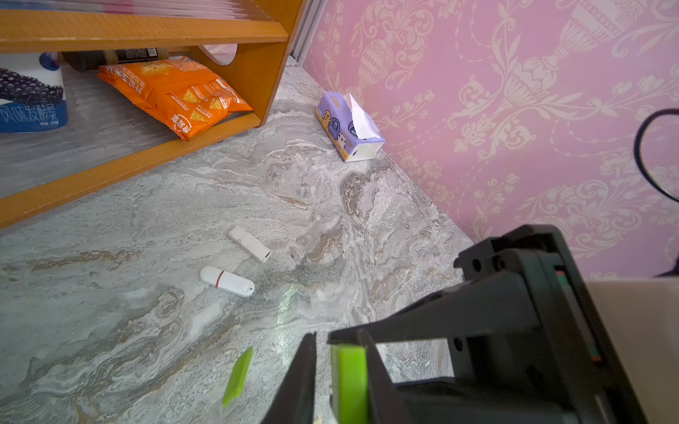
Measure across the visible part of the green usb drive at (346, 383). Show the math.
True span ~ 1.0 cm
Edge pixels: (332, 384), (367, 383)
Span in the image = sqrt((367 - 332)**2 + (384 - 383)**2) = 35 px
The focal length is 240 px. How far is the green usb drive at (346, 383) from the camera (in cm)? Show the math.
Depth = focal length * true span / span in the image = 240 * 1.0 / 35 = 6.9 cm
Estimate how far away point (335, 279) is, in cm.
34.0
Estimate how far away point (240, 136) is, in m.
0.391
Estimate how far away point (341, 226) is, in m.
0.399
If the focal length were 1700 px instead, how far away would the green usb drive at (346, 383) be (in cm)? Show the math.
Depth = focal length * true span / span in the image = 1700 * 1.0 / 35 = 48.6 cm
